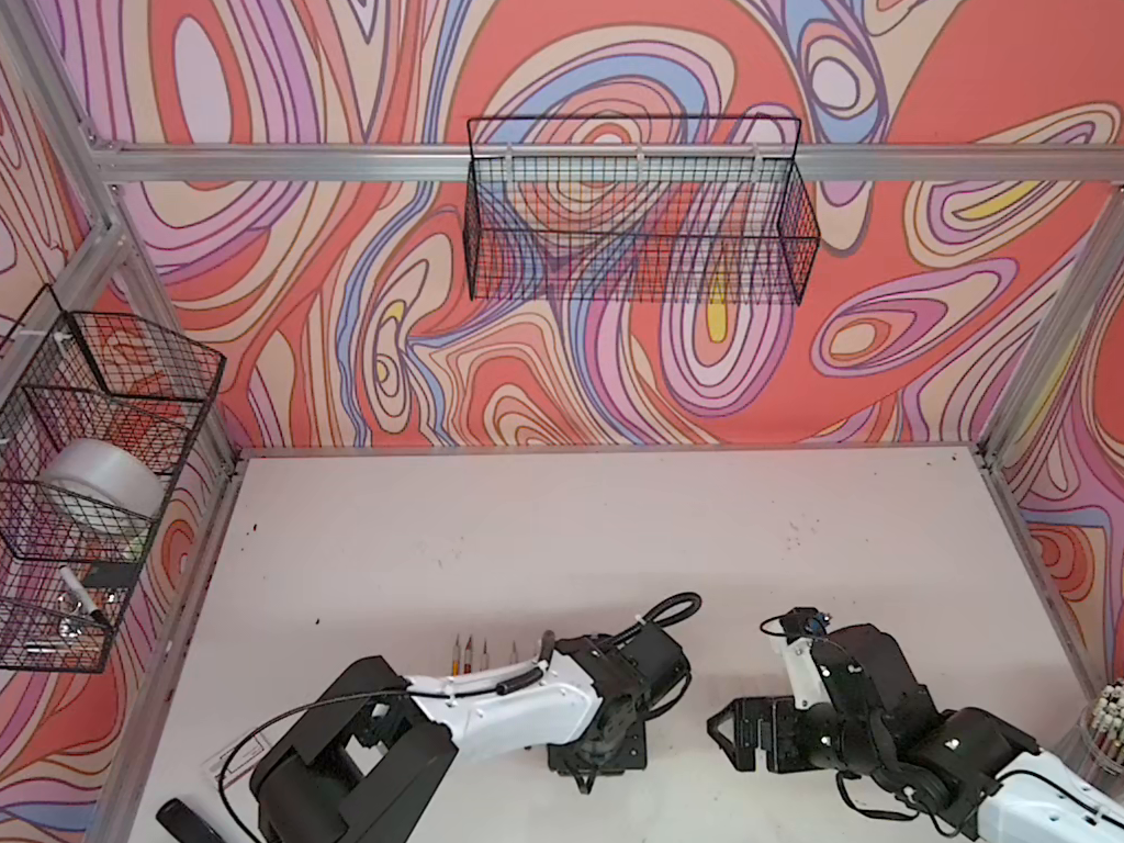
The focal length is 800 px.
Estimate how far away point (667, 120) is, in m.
0.910
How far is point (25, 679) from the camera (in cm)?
82.8
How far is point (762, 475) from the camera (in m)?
1.192
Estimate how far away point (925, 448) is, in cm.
127.3
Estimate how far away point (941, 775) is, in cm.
56.6
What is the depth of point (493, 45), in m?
0.848
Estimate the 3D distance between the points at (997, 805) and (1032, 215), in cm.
78.2
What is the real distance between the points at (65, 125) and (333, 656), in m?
0.718
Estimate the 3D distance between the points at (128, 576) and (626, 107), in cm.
71.4
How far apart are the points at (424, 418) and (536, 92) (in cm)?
49.6
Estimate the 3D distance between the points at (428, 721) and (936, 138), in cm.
86.5
